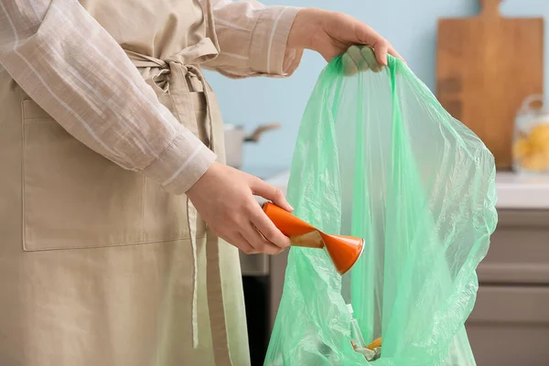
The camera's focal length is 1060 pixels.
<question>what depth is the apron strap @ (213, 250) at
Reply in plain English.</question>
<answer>Estimated at 1.56 m.</answer>
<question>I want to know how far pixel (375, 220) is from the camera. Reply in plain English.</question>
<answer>Roughly 1.69 m.</answer>
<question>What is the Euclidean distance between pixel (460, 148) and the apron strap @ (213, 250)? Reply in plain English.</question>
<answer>0.40 m</answer>
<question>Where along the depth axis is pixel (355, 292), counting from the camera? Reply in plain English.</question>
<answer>About 1.69 m from the camera.</answer>
